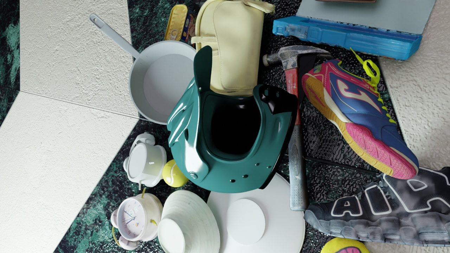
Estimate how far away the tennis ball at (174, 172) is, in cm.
75.0
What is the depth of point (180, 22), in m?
0.782
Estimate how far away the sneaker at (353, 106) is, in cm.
50.8
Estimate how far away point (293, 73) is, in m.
0.610
